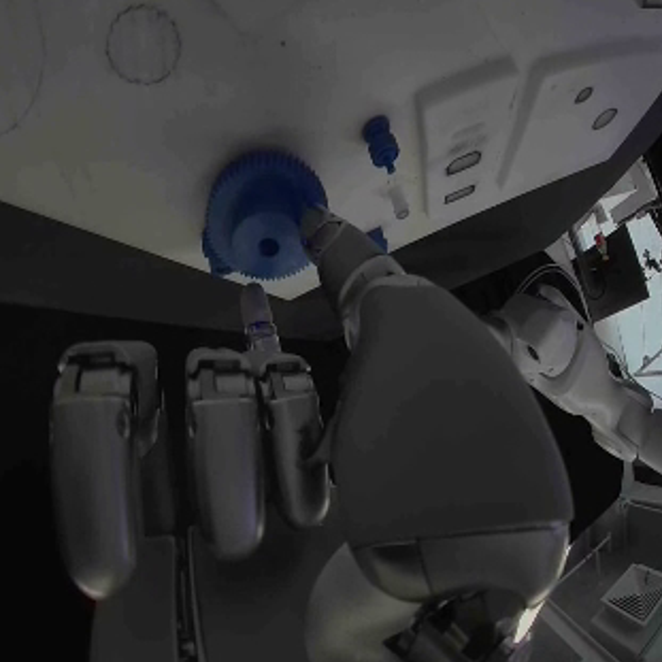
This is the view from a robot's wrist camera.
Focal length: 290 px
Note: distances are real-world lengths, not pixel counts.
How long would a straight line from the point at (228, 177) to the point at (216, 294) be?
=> approx 0.144 metres
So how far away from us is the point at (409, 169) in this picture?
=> 0.159 metres or so.
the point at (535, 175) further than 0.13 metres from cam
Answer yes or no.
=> Yes.
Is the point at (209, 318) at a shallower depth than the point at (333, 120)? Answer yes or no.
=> No.
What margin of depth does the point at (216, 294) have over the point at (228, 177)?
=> Around 0.129 metres deeper.
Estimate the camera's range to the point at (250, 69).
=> About 0.078 metres from the camera.
